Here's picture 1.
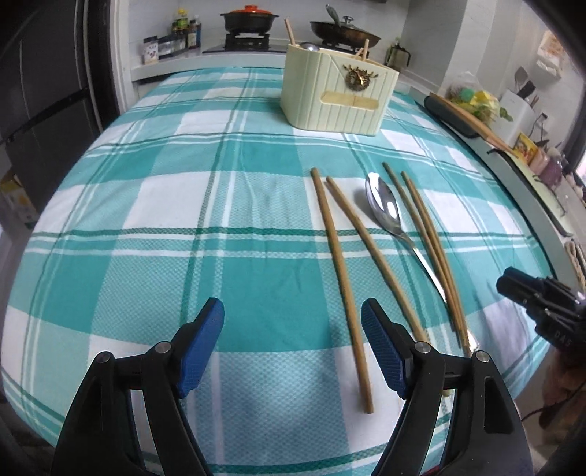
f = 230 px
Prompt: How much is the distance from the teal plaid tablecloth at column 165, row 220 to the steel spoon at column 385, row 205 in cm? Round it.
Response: 20 centimetres

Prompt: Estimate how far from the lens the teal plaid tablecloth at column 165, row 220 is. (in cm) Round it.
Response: 17 centimetres

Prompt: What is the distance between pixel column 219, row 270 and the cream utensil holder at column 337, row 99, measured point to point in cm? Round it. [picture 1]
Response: 27 centimetres

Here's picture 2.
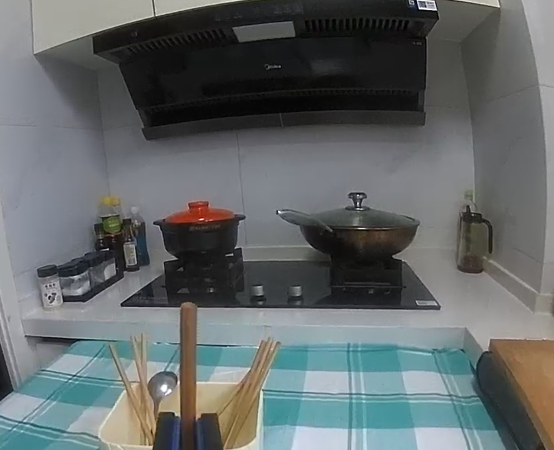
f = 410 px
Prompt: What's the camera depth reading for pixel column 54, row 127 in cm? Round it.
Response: 106 centimetres

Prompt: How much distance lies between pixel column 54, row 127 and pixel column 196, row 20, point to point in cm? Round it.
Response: 52 centimetres

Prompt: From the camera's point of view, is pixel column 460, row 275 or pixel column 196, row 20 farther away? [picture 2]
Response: Pixel column 460, row 275

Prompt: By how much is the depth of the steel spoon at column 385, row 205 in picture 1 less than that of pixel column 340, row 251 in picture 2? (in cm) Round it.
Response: 78 centimetres

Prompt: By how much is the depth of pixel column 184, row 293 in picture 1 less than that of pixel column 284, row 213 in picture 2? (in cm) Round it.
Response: 63 centimetres

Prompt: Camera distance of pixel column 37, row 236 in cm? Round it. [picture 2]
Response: 95 centimetres

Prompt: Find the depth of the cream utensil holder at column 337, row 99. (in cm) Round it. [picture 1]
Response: 27 centimetres

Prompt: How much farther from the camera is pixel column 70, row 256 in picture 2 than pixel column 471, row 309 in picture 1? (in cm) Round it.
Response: 93 centimetres

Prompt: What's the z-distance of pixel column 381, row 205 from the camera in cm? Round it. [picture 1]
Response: 19 centimetres

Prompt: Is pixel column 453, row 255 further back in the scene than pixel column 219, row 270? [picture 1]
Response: Yes

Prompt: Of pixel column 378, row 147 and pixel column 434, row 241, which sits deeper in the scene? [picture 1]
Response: Pixel column 378, row 147

